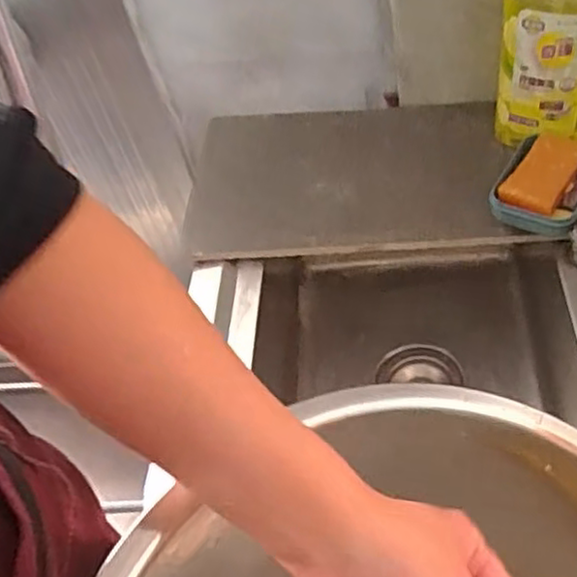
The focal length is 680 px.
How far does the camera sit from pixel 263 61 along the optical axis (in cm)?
109.0

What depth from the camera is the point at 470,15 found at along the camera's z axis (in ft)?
2.687

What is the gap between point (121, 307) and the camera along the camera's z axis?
12.85 inches

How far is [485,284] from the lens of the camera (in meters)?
0.874

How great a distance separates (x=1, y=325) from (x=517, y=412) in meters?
0.311

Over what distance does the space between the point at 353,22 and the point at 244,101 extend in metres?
0.233

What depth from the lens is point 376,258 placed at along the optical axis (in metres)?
0.957

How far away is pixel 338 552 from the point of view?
0.326m

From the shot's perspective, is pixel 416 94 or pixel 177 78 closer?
pixel 416 94

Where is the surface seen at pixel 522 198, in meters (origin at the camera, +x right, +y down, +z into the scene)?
(0.244, -0.094, 0.673)

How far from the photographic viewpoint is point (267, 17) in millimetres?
1029

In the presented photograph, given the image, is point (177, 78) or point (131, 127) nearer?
point (177, 78)

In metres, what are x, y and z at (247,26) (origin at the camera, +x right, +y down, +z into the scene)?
(-0.055, -0.392, 1.046)

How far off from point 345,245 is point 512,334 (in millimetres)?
285

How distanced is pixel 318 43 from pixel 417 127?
0.924 ft

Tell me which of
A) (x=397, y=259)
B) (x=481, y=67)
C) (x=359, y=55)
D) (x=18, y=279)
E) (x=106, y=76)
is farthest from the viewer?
(x=106, y=76)

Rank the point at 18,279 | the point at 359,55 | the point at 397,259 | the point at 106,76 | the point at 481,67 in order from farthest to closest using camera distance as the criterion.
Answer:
1. the point at 106,76
2. the point at 359,55
3. the point at 397,259
4. the point at 481,67
5. the point at 18,279

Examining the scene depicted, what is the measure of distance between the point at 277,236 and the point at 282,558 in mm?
435

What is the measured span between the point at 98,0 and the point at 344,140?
457 mm

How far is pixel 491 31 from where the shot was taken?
819 mm

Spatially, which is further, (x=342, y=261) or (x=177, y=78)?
(x=177, y=78)

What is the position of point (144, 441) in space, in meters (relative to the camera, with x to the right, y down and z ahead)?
(-0.065, 0.073, 0.341)

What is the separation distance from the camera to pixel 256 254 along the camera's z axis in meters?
0.735
